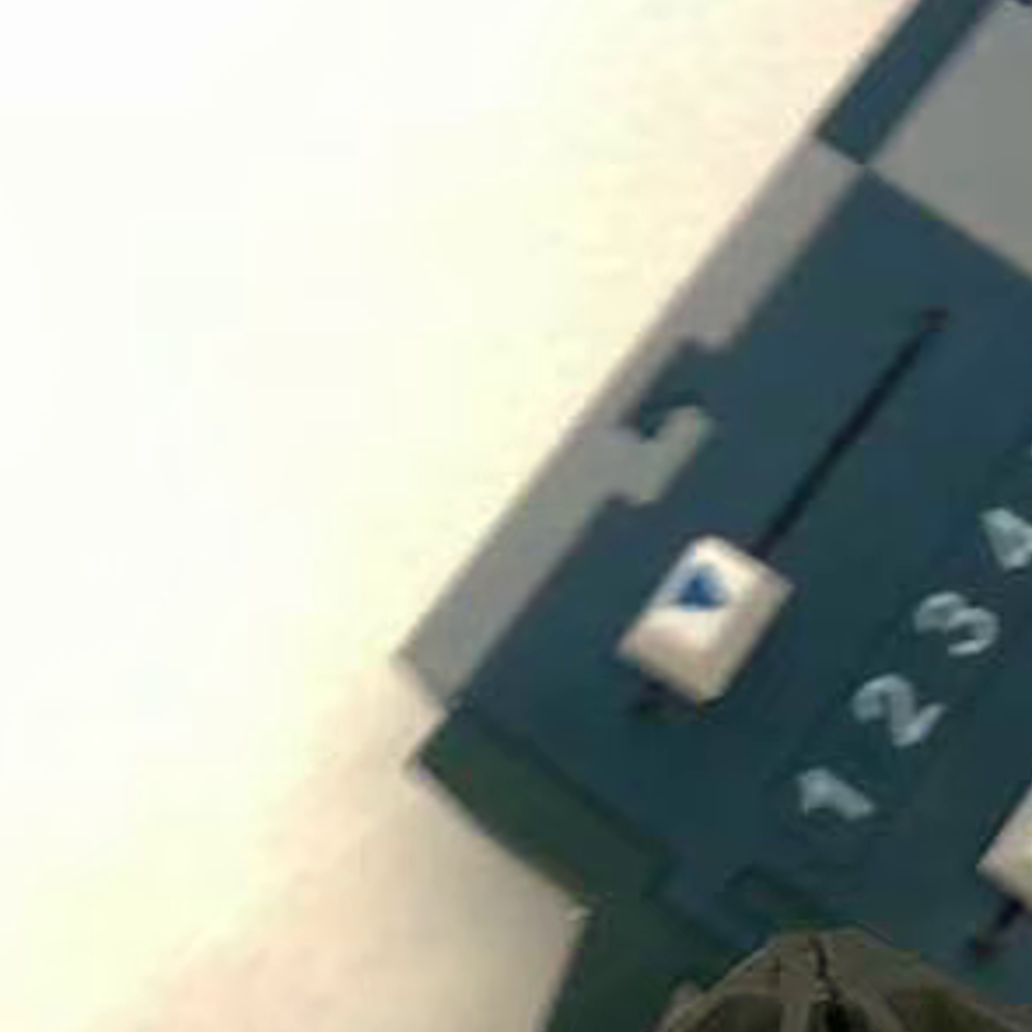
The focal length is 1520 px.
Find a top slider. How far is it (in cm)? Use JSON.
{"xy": [701, 617], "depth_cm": 19.3}
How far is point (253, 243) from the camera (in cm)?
31.1
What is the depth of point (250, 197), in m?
0.313
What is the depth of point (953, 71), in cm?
22.6
